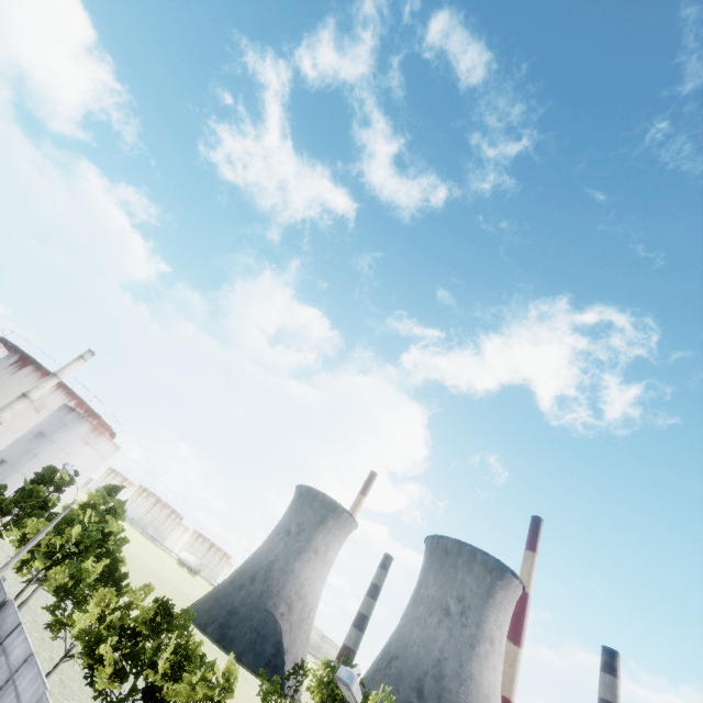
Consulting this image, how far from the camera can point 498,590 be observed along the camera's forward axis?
3078 inches

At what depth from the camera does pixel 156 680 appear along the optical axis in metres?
18.5

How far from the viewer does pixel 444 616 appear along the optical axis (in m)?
74.6

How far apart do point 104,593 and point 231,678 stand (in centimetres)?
976

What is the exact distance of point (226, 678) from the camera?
679 inches

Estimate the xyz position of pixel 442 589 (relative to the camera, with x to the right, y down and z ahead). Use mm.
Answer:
(20367, 53448, 79000)

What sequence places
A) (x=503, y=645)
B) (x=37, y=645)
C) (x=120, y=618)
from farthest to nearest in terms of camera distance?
(x=503, y=645)
(x=37, y=645)
(x=120, y=618)

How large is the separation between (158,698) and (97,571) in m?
11.4

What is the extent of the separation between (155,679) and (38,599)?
95.4 feet

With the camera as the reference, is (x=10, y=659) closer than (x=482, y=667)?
Yes

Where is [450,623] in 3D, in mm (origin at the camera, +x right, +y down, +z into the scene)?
(20751, 56751, 73375)

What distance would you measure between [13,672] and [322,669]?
47.4 feet

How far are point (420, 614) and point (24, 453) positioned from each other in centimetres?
8213

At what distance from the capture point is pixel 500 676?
71.8 meters

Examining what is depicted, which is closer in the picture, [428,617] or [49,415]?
[49,415]

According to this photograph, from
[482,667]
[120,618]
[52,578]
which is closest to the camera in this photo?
[120,618]

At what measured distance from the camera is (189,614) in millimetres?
23172

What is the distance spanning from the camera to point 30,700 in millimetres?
14773

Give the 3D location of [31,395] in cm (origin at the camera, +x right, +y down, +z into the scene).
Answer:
(-5135, 713, 5638)

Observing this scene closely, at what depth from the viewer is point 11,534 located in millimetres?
31797

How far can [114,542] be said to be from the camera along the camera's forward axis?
3434cm

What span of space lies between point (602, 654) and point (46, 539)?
95.2m
